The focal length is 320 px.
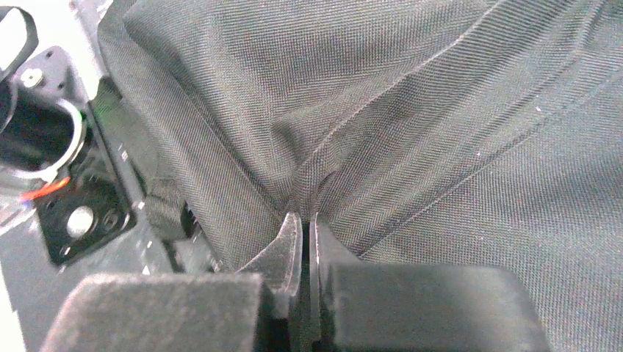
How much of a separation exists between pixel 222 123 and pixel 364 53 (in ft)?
0.250

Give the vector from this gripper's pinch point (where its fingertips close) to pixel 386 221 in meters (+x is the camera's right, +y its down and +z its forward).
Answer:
(0.037, 0.001, 0.001)

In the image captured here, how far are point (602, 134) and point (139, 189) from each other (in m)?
0.282

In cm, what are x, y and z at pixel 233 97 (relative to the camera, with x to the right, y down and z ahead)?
(-3.9, -4.0, 15.6)

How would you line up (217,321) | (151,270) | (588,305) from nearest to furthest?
1. (217,321)
2. (588,305)
3. (151,270)

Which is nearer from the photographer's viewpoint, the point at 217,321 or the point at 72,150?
the point at 217,321

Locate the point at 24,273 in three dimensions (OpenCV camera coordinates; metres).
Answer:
(-0.220, 0.072, 0.241)

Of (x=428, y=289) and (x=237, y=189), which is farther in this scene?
(x=237, y=189)

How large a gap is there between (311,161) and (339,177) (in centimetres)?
1.7

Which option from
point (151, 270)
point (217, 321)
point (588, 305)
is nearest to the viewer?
point (217, 321)

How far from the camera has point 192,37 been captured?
0.515ft

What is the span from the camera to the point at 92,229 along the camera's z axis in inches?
9.30

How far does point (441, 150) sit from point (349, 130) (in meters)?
0.045

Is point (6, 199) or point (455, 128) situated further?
point (6, 199)

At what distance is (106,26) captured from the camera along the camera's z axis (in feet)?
0.616

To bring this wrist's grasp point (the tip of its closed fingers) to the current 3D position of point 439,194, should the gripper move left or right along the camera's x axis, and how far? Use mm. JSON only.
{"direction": "right", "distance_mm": 62}

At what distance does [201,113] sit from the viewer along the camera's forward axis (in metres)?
0.169

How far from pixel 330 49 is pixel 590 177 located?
127 mm

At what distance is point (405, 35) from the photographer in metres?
0.143

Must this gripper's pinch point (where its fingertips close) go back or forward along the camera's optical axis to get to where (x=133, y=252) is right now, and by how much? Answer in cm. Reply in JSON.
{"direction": "forward", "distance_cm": 8.2}

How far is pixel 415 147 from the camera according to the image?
15.4 centimetres

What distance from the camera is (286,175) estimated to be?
0.156 metres

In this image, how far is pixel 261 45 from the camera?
15.1cm

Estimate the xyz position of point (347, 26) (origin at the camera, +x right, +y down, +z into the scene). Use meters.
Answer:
(0.016, -0.069, 0.142)

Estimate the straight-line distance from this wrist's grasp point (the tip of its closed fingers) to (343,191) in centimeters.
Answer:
2.3

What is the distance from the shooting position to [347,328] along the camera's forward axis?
30 millimetres

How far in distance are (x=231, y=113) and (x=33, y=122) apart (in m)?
0.170
